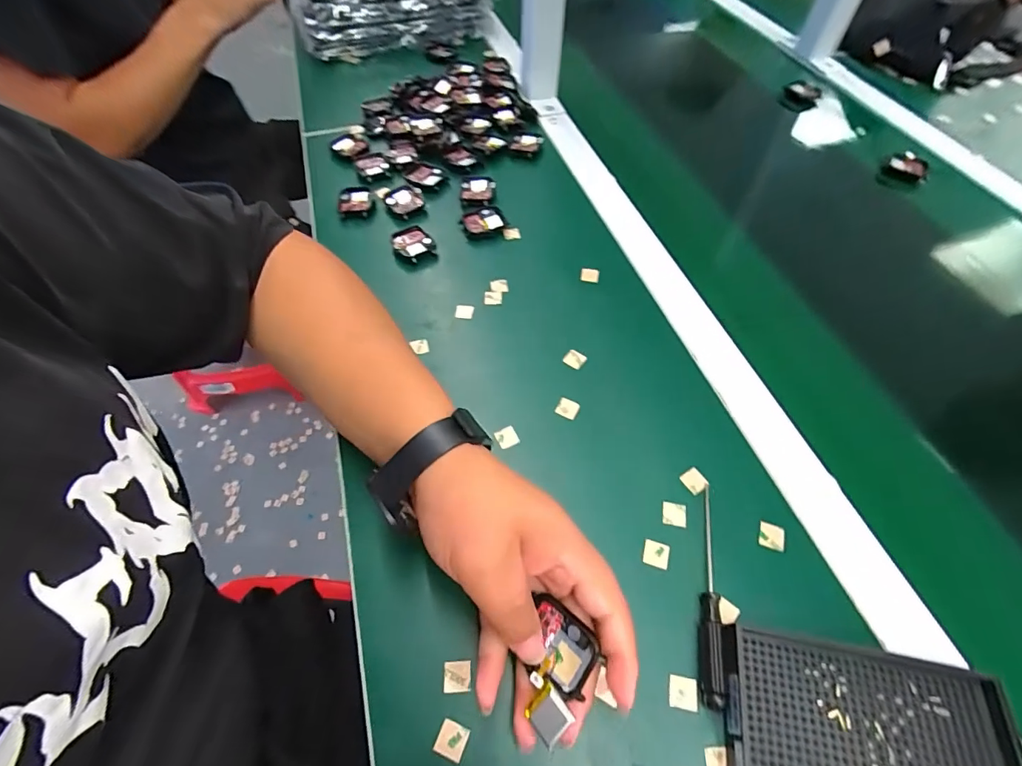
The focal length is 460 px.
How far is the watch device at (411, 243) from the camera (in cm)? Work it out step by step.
Edges: (394, 253), (433, 238)
Actual span across the view: about 4.2 cm
Span in pixels = sqrt((433 - 394)^2 + (253 - 238)^2) = 42 px
Distance from the camera = focal length * actual span / span in pixels = 460 * 4.2 / 42 = 46.0 cm
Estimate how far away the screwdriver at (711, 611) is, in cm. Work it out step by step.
Edges: (703, 489), (714, 710)
Actual span across the view: about 13.9 cm
Span in pixels = sqrt((714 - 703)^2 + (710 - 489)^2) = 221 px
Distance from the camera = focal length * actual span / span in pixels = 460 * 13.9 / 221 = 28.9 cm
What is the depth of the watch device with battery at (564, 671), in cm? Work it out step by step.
Edges: (560, 602), (548, 750)
Actual span across the view: about 7.5 cm
Span in pixels = sqrt((560 - 548)^2 + (750 - 602)^2) = 148 px
Distance from the camera = focal length * actual span / span in pixels = 460 * 7.5 / 148 = 23.3 cm
